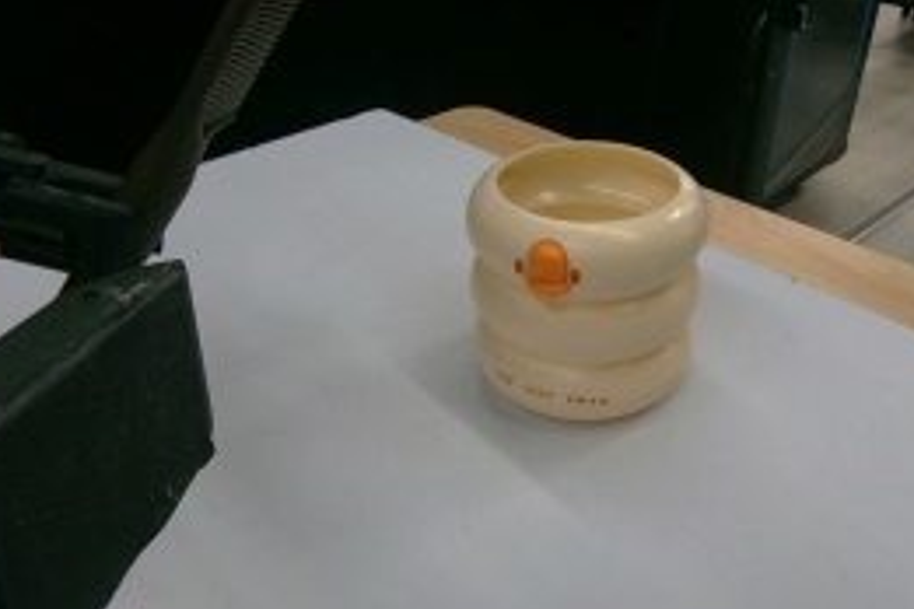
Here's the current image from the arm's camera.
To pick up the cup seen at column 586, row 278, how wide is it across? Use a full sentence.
The width across the cup seen at column 586, row 278 works out to 3.8 inches.

